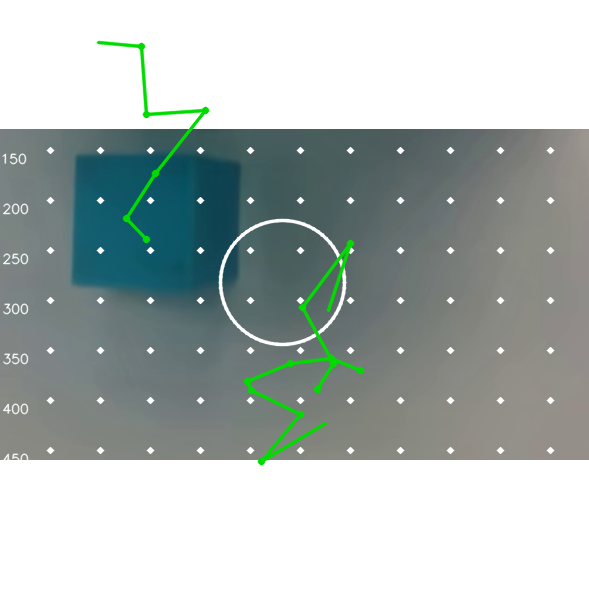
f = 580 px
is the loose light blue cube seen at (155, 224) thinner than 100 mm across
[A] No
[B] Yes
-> B
